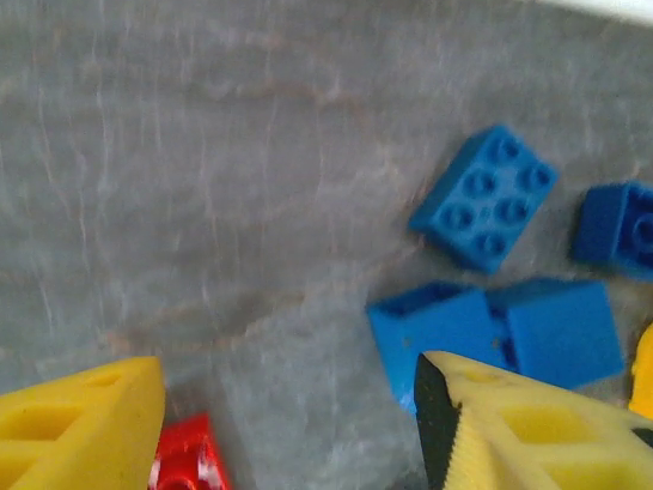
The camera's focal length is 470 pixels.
> For a vector drawn from the red lego near (187, 459) to the blue lego near (477, 211) in image coordinates, does its horizontal component point right or left?
right
> Suppose something hits the blue lego near (477, 211) on the side opposite the red lego near (187, 459). Does the blue lego near (477, 211) move right or left in the image?
left
